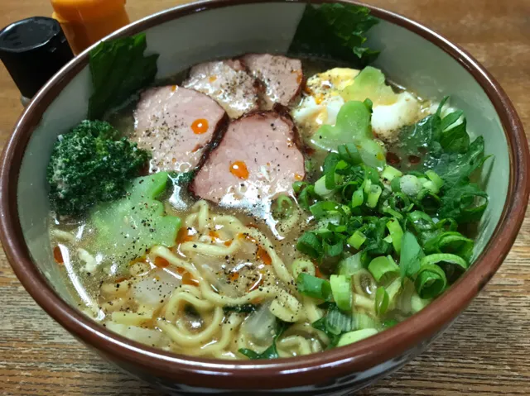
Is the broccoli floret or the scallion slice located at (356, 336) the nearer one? The scallion slice
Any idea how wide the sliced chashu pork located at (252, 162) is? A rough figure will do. 5 centimeters
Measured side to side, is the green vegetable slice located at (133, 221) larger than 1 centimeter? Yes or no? Yes
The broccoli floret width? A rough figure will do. 4 centimeters
